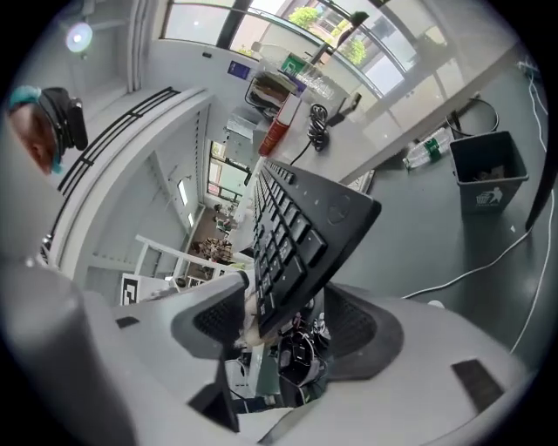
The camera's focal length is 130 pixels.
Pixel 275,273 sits 104 millimeters from the camera.
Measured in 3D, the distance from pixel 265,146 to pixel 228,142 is 3087 millimeters.
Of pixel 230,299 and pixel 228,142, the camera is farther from pixel 228,142.
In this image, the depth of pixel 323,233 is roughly 76 millimeters.
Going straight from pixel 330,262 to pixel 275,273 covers 55 millimeters.
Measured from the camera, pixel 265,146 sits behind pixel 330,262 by 481 millimeters.
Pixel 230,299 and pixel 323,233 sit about 75 millimeters from each other.
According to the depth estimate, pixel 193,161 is 3463 millimeters from the camera.
